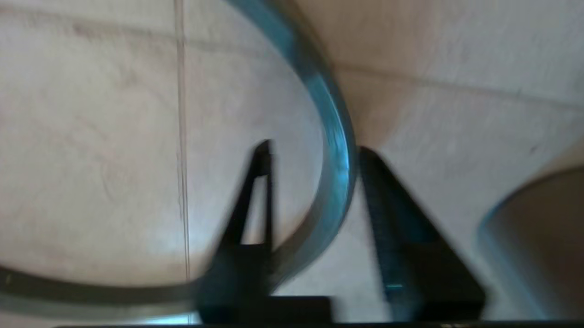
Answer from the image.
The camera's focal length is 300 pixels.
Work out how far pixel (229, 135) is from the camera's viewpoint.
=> 147 mm
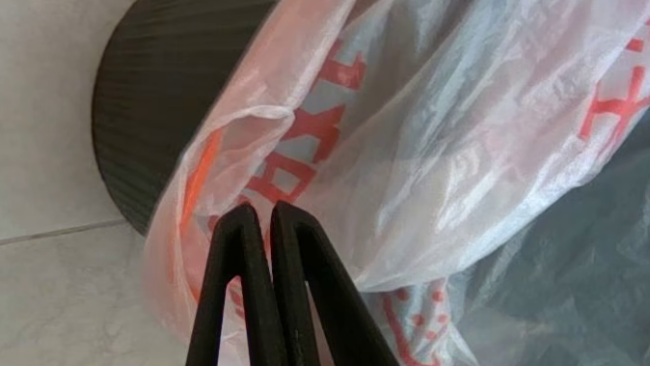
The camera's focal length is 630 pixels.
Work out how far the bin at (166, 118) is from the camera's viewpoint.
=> 276 mm
